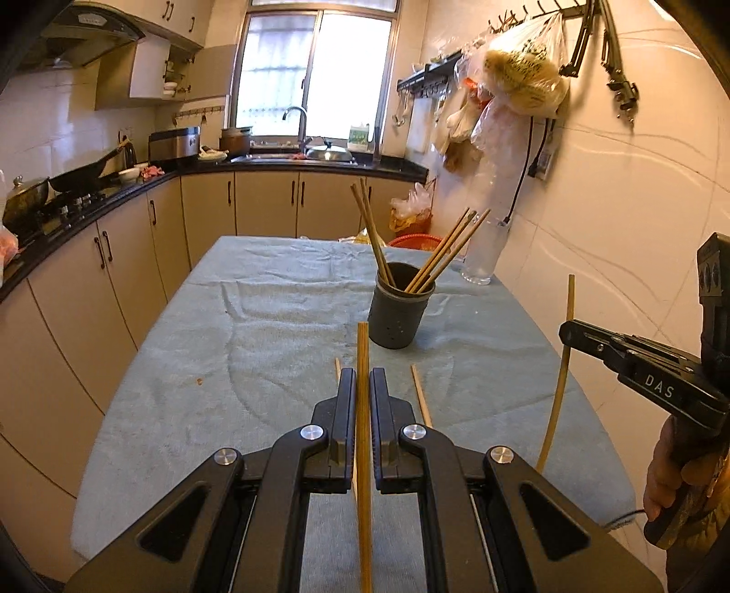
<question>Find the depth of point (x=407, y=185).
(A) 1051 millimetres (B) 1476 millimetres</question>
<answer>B</answer>
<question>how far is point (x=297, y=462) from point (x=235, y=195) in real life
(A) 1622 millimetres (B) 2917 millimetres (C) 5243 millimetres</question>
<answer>A</answer>
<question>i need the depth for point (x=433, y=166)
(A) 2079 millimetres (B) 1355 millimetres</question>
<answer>B</answer>
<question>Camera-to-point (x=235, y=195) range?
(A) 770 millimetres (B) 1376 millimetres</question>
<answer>B</answer>
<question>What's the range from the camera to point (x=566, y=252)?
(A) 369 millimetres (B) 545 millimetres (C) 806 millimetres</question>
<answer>B</answer>
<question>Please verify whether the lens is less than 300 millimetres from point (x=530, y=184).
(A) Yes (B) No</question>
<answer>B</answer>
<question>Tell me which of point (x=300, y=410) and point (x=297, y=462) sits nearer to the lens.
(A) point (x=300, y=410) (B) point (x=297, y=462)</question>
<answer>B</answer>
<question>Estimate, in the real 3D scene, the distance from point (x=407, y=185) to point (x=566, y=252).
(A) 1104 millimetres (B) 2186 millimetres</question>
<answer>A</answer>
